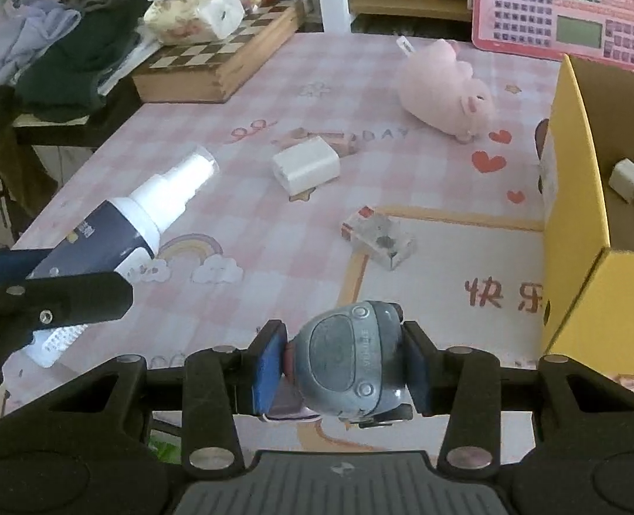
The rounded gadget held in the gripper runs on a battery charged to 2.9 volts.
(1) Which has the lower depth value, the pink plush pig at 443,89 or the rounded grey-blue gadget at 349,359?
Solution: rounded grey-blue gadget
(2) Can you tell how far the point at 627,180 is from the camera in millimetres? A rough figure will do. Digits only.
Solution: 315
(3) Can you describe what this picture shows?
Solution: A black gripper holds a rounded grey gadget above a table with a spray bottle, a plush toy, a cardboard box and a few small items on it.
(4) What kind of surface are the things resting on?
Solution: They are on a table with a pink and white checked covering printed with hearts and a rainbow.
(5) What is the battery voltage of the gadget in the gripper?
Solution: 2.9 volts
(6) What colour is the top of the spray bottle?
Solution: White
